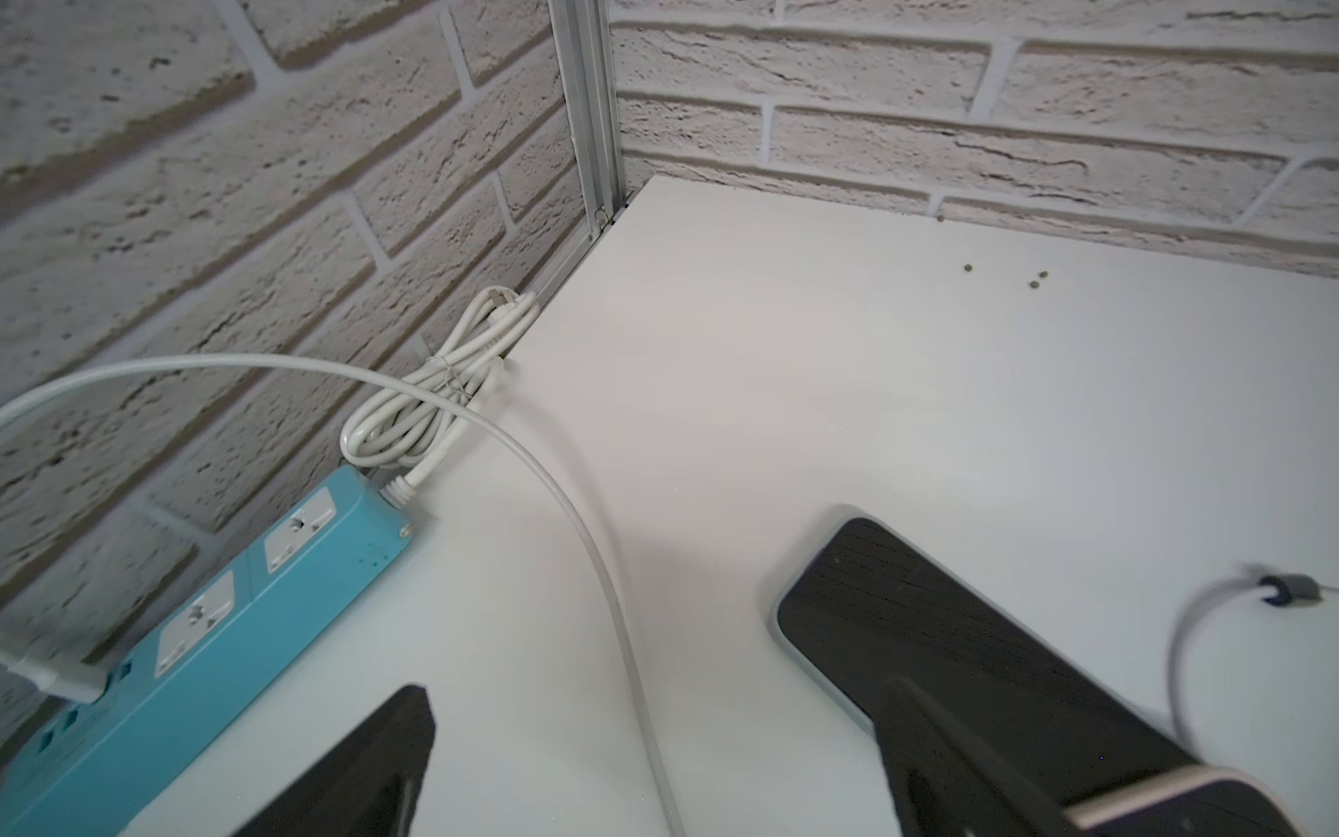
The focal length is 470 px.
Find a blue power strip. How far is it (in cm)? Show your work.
Position in the image: (217, 630)
Endpoints: (156, 628), (240, 713)
Apparent span = sqrt((240 - 156)^2 + (713 - 628)^2) = 120 px
Physical span: about 5.2 cm
Depth = focal length * physical span / apparent span = 470 * 5.2 / 120 = 20.4 cm
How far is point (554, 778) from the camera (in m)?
0.181
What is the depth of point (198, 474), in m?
0.230
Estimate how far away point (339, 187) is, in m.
0.249
